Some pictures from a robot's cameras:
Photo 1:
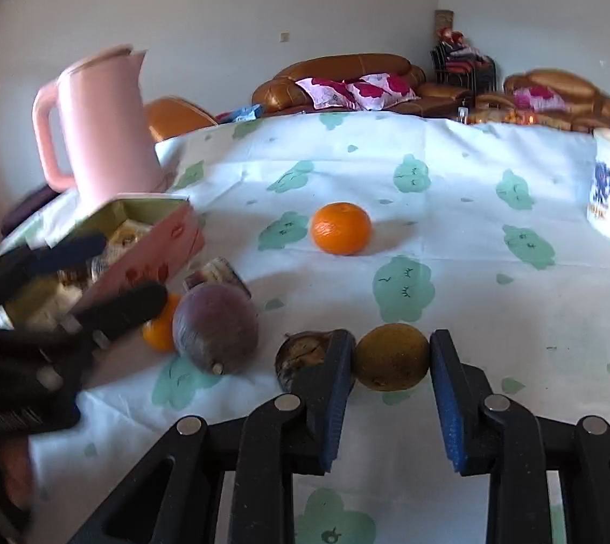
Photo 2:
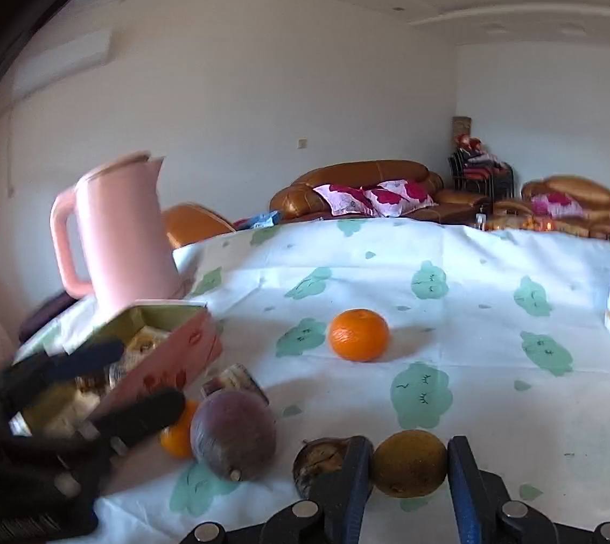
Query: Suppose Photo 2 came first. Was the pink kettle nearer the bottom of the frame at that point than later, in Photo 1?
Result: Yes.
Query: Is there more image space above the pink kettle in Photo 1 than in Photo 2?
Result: No.
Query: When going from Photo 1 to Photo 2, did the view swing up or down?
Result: Up.
